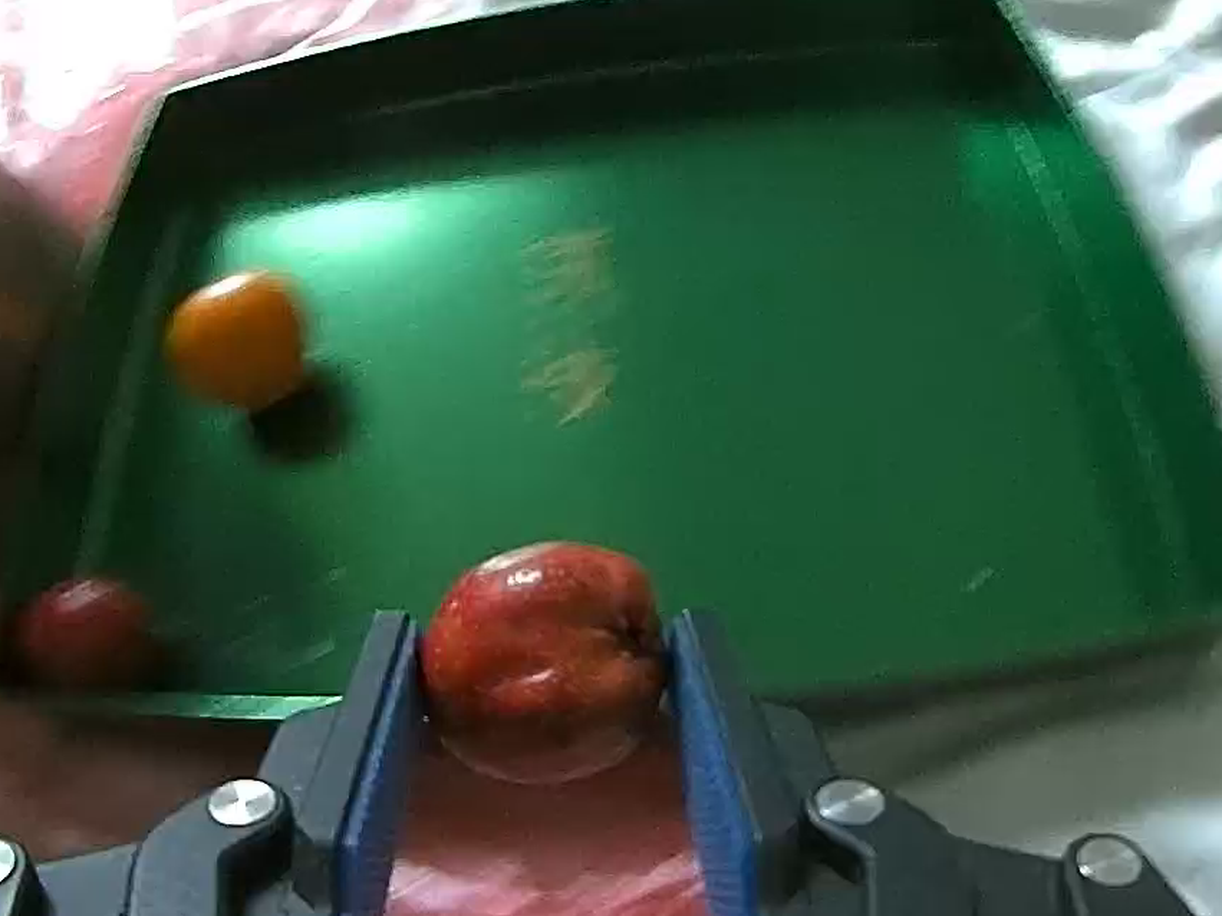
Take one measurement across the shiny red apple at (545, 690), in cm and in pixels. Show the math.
Physical size ~ 3.2 cm
Opposite edges: (528, 546), (556, 782)
Size in the image = sqrt((556 - 528)**2 + (782 - 546)**2) = 238 px
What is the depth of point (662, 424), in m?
0.219
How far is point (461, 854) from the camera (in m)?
0.165
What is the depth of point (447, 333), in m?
0.247
